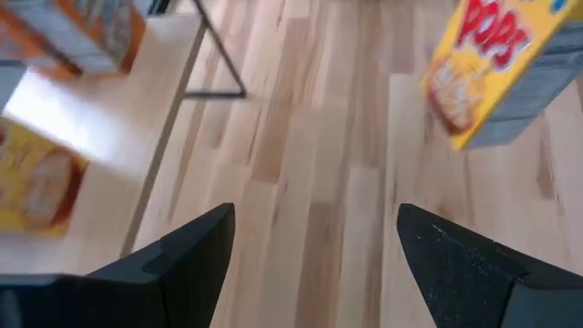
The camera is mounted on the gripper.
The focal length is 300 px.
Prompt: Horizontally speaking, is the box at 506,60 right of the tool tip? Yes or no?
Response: yes

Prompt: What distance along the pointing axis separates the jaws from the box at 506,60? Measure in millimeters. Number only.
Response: 81

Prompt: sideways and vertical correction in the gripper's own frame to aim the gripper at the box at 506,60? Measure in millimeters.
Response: 112 to the right; 55 up

